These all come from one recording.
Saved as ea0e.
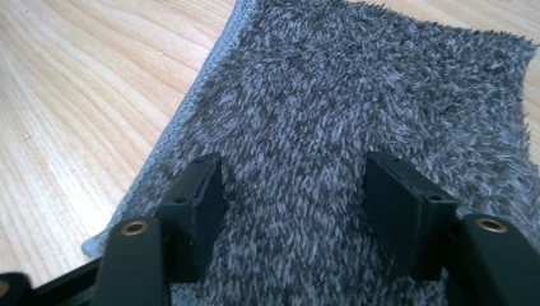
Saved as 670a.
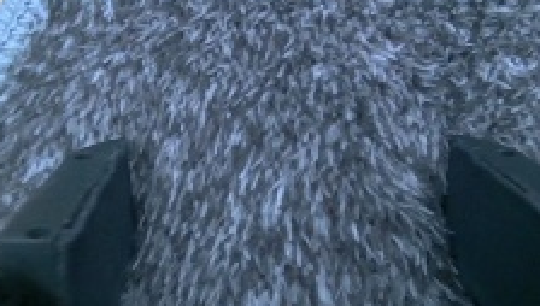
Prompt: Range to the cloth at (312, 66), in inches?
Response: 4.1 inches

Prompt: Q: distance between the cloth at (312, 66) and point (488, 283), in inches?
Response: 2.0 inches

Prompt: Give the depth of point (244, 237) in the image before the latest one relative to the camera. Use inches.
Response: 3.4 inches

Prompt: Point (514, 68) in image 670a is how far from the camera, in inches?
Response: 4.1 inches

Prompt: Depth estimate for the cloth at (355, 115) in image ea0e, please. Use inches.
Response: 4.5 inches

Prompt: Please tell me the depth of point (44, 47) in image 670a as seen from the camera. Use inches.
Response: 4.2 inches

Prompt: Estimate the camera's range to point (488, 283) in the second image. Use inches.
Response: 3.2 inches

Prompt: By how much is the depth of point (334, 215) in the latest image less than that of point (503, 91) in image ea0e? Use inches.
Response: 1.3 inches

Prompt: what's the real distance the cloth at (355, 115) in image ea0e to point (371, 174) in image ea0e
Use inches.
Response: 1.3 inches

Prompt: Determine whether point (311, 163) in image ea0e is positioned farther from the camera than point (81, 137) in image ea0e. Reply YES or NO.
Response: NO

